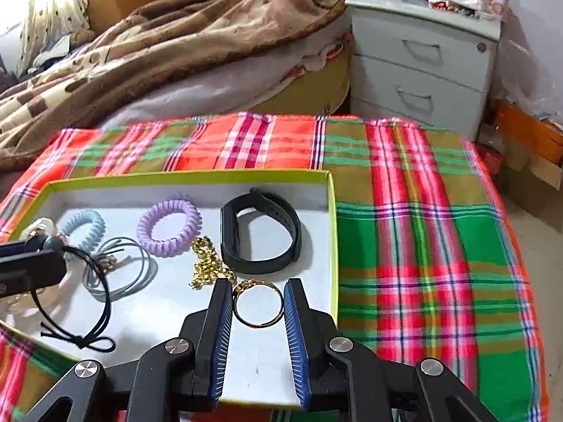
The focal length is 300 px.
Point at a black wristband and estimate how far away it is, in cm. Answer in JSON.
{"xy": [269, 204], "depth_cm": 21.2}
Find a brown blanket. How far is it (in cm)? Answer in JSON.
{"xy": [183, 26], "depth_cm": 86.1}
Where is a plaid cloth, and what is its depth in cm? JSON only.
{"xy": [434, 281], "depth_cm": 16.4}
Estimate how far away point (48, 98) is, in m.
0.67
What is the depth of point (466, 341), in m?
0.13
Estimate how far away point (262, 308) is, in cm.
17.3
